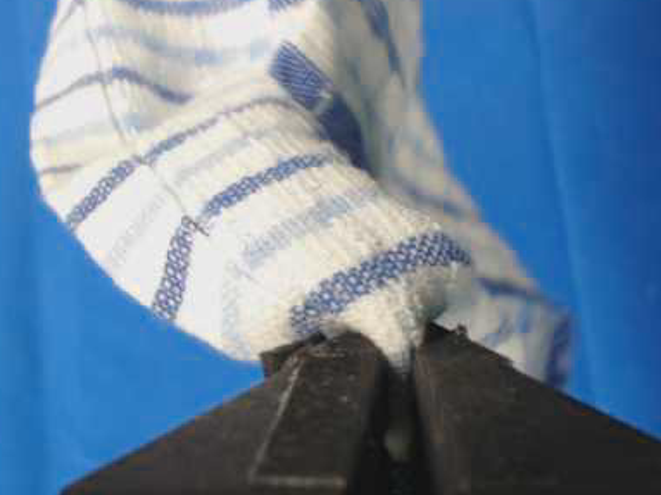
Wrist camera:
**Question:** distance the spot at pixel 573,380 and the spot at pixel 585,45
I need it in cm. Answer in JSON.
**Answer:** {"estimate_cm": 18.6}

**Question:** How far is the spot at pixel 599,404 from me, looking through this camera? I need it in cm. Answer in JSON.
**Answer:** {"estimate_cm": 57.7}

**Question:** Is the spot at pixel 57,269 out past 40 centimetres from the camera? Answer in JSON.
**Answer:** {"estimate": true}

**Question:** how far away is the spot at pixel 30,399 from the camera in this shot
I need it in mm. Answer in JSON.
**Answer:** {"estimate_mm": 539}

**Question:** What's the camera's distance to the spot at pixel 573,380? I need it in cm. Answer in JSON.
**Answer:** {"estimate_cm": 57.7}

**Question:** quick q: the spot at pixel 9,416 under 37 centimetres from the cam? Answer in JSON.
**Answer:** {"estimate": false}

